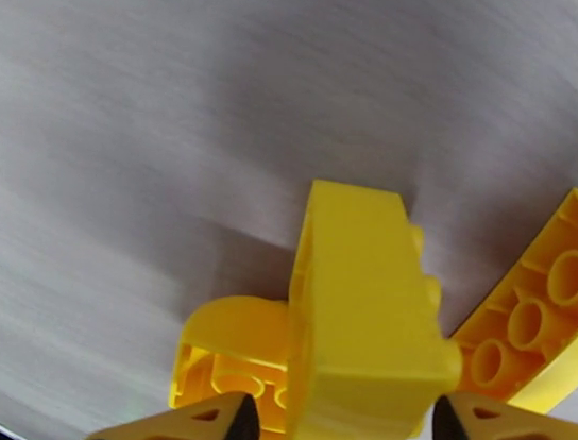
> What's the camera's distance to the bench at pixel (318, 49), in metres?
Approx. 0.078 metres
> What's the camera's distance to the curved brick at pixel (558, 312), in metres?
Approx. 0.085 metres
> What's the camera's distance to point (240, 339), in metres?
Approx. 0.094 metres
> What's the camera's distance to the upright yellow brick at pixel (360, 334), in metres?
Approx. 0.060 metres
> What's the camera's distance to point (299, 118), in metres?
Approx. 0.086 metres
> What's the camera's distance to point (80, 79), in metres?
Approx. 0.081 metres
